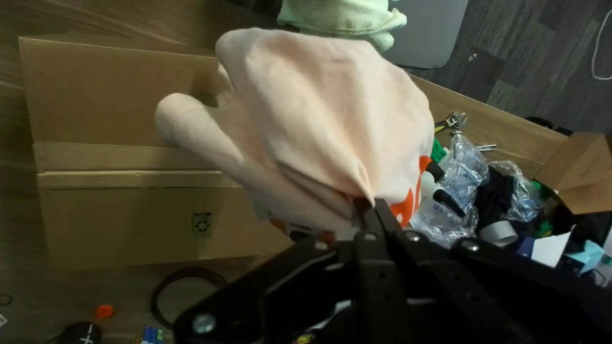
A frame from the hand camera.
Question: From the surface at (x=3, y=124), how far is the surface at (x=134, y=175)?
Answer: 14.6 in

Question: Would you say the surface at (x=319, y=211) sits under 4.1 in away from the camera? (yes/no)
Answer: no

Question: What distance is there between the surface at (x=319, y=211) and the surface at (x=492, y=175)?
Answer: 40.6 in

